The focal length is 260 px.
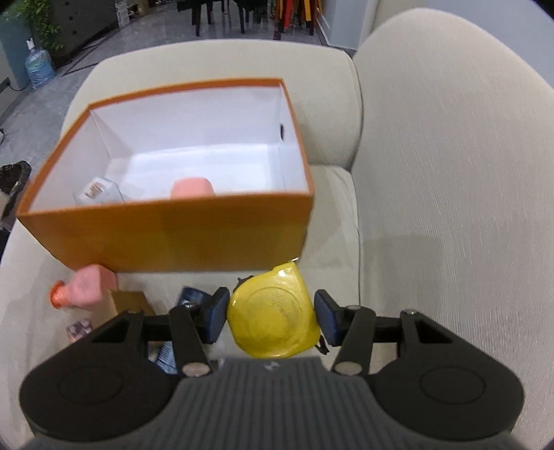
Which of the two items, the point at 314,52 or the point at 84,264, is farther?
the point at 314,52

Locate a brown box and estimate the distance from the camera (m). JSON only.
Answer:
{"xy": [129, 301], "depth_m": 0.203}

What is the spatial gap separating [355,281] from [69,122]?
0.574 meters

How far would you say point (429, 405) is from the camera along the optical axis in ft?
0.130

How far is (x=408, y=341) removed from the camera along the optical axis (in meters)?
0.067

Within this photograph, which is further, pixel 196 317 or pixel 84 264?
pixel 84 264

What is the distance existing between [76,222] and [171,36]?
2298mm

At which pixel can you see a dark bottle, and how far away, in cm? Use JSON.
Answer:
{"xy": [192, 296], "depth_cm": 22.3}

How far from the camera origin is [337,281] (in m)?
0.283

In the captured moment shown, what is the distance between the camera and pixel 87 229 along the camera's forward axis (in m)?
0.179

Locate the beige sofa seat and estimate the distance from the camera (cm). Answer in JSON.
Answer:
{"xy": [332, 214], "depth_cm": 33.1}

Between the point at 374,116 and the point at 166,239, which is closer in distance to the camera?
the point at 166,239

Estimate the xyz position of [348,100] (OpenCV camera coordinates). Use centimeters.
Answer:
(12.0, -21.9, 37.3)

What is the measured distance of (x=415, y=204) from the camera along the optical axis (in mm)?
231

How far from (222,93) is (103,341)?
31.3 centimetres

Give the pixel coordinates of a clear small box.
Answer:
[99,190]

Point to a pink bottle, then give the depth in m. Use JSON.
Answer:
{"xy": [87, 286], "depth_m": 0.207}

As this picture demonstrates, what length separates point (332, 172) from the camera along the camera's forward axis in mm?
375

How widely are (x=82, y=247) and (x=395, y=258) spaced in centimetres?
31.5

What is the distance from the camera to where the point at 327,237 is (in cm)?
30.9

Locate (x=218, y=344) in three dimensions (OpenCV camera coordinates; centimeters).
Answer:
(-5.5, 10.6, 23.2)

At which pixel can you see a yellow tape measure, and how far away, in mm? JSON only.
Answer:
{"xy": [273, 315], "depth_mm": 120}

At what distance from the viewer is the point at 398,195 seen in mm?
260
